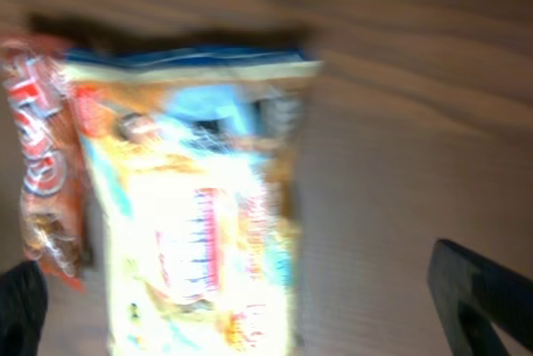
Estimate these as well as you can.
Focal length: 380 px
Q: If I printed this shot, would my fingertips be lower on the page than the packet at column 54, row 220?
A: yes
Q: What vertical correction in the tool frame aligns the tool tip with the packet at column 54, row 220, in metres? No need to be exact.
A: down by 0.08 m
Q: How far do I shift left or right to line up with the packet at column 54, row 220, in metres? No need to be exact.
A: left by 0.12 m
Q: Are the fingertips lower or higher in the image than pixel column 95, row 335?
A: higher
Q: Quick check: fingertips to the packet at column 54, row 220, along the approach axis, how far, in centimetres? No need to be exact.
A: approximately 14 cm
